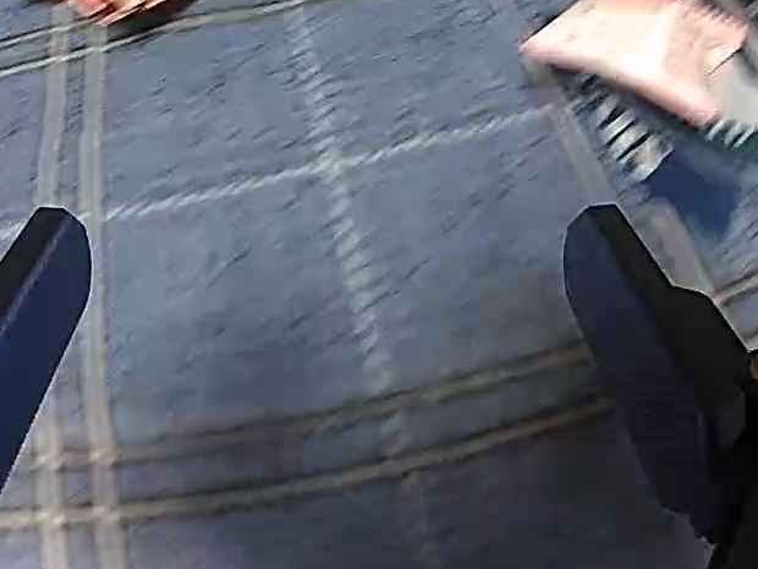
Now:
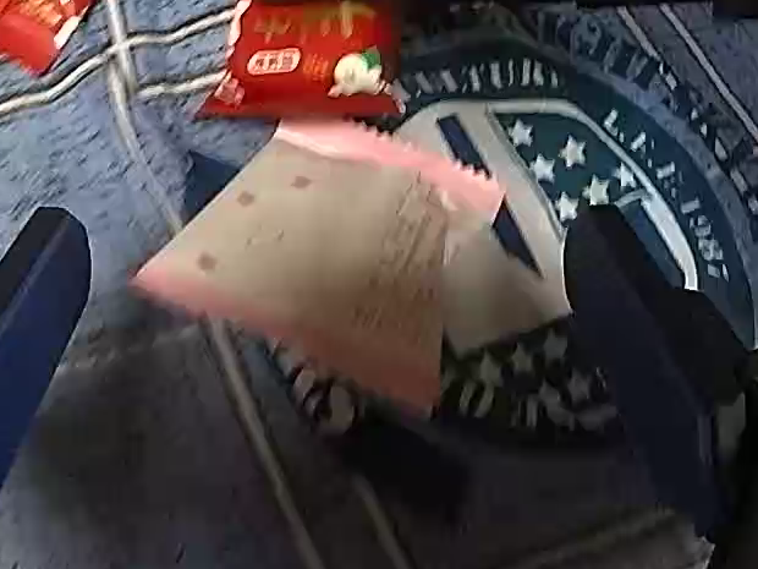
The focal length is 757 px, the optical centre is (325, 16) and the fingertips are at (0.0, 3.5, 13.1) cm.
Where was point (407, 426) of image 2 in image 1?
[694, 168]
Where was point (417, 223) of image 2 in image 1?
[695, 45]
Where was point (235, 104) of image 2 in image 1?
out of view
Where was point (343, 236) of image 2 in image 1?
[651, 36]
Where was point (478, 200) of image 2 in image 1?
[731, 42]
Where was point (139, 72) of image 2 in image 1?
out of view
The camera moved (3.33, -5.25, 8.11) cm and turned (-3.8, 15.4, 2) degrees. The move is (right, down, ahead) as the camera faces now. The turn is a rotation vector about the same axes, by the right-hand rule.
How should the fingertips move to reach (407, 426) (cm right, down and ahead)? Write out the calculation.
Match in image 1: (694, 168)
Lens distortion: too large to triangulate
Depth by eye ≈ 13.0 cm
Right of the camera ≈ 1.6 cm
Down from the camera ≈ 7.9 cm
Offset = (right, down, depth) - fingertips = (1.6, 7.9, 13.0) - (0.0, 3.5, 13.1) = (1.6, 4.4, -0.1) cm
Between the fingers? no
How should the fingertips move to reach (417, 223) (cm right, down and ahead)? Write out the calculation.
Match in image 1: (695, 45)
Lens distortion: large, but it has little effect on this depth
Corrected for the turn = (695, 45) rotated by (3.8, -15.4, -2) degrees = (467, -14)
Disparity in y = -14 - 223 = -237 px
Pixels from centre = -14 - 16 = -30 px
Depth = (focal length * move down - pixels from centre * move ahead) / disparity = (757 * (-5.25) - (-30) * 8.11) / (-237) = (-3974.25 - (-243.3)) / (-237) = -3730.95 / (-237) = 15.7 cm
Right of the camera = (x - centre x) * depth / focal length = (417 - 325) * 15.7 / 757 = 1.9 cm
Down from the camera = (y - centre y) * depth / focal length = (223 - 16) * 15.7 / 757 = 4.3 cm
Offset = (right, down, depth) - fingertips = (1.9, 4.3, 15.7) - (0.0, 3.5, 13.1) = (1.9, 0.8, 2.6) cm
Between the fingers? no
